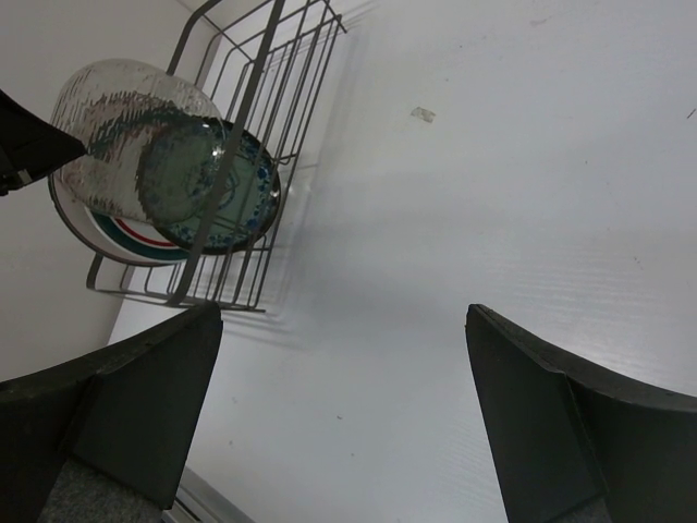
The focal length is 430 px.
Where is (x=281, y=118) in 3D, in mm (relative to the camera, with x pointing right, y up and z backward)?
(-101, 184, -561)

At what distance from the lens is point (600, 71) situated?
11.53 inches

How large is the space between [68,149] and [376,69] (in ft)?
1.000

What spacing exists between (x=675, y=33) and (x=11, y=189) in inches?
17.85

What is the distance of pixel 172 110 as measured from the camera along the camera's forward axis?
42.3 cm

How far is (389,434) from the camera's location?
1.011 ft

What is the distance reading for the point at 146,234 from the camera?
0.478m

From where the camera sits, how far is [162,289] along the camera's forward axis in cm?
62.3

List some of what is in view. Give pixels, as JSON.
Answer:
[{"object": "teal-blue patterned plate", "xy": [228, 197]}]

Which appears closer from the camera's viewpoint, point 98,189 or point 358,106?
point 98,189

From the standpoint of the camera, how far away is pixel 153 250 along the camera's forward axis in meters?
0.477

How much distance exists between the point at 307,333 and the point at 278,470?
4.69 inches

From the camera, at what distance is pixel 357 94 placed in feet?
1.544

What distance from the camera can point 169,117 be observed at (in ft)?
1.388

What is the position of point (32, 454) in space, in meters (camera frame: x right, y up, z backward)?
(-0.050, -0.030, -0.065)

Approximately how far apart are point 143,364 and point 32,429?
3.2 centimetres

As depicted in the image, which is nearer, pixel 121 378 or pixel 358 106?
pixel 121 378

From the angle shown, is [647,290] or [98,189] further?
[98,189]
